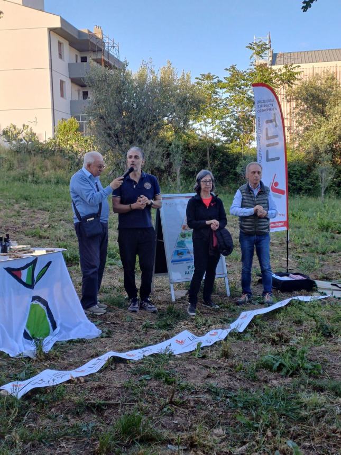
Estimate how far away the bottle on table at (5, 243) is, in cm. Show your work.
Opposite edges: (6, 233), (6, 253)
True span ~ 19.9 cm
Span in the image = 253 - 233 = 20 px
Focal length ~ 450 px
Distance from the camera = focal length * true span / span in the image = 450 * 19.9 / 20 = 447.8 cm
